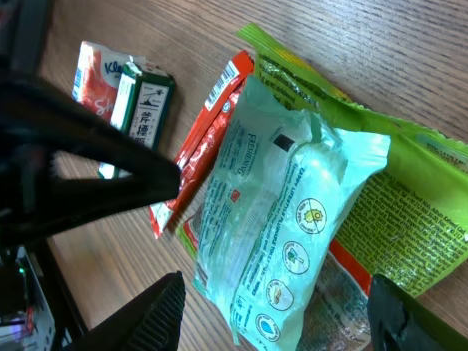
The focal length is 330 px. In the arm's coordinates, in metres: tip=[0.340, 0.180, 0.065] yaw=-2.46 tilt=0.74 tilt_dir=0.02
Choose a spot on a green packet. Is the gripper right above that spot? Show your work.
Green packet: pixel (455, 191)
Where the gripper would land: (326, 263)
Error right in the image ≈ 0.040 m
Error up in the image ≈ 0.027 m
Image right, in the arm's axes = (cos(yaw), sin(yaw)) = (cos(-2.46), sin(-2.46)) = (-0.777, -0.630)
Image up, in the arm's axes = (-sin(yaw), cos(yaw)) = (0.630, -0.777)
Move = error right × image right + error up × image up = 0.040 × (-0.777, -0.630) + 0.027 × (0.630, -0.777) = (-0.014, -0.046) m
New position = tip + move = (0.340, 0.180) + (-0.014, -0.046) = (0.326, 0.134) m
Length of the move = √((-0.014)² + (-0.046)²) = 0.048 m
Lined up (within 0.02 m)? 0.048 ≥ 0.02, so no
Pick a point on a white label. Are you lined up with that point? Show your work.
White label: pixel (229, 74)
Where the gripper would land: (326, 263)
Error right in the image ≈ -0.091 m
Error up in the image ≈ 0.096 m
Image right, in the arm's axes = (cos(yaw), sin(yaw)) = (cos(-2.46), sin(-2.46)) = (-0.777, -0.630)
Image up, in the arm's axes = (-sin(yaw), cos(yaw)) = (0.630, -0.777)
Move = error right × image right + error up × image up = -0.091 × (-0.777, -0.630) + 0.096 × (0.630, -0.777) = (0.131, -0.017) m
New position = tip + move = (0.340, 0.180) + (0.131, -0.017) = (0.471, 0.163) m
Length of the move = √(0.131² + (-0.017)²) = 0.132 m
Lined up (within 0.02 m)? 0.132 ≥ 0.02, so no
